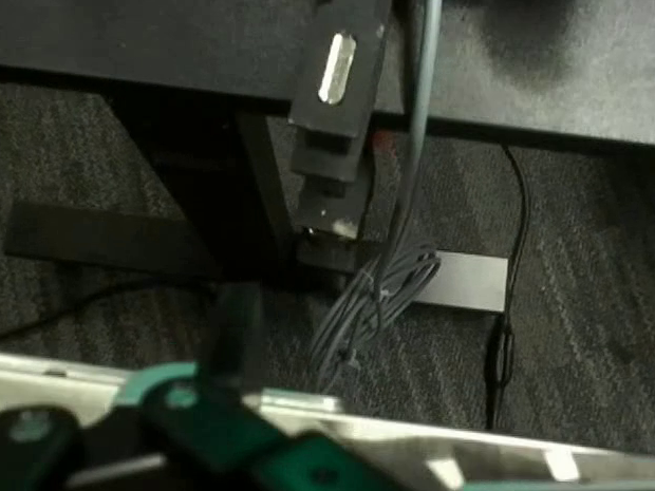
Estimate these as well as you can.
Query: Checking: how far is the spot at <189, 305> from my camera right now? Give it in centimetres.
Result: approximately 108.3 cm
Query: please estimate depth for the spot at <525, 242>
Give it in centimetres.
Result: approximately 116.7 cm
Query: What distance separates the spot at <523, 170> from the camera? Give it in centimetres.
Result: approximately 120.4 cm
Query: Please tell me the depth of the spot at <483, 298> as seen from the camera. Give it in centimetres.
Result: approximately 109.8 cm
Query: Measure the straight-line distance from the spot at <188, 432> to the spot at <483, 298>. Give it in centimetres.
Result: approximately 102.9 cm
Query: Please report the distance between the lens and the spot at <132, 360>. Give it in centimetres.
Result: approximately 106.6 cm
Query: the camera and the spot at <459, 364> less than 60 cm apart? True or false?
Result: false
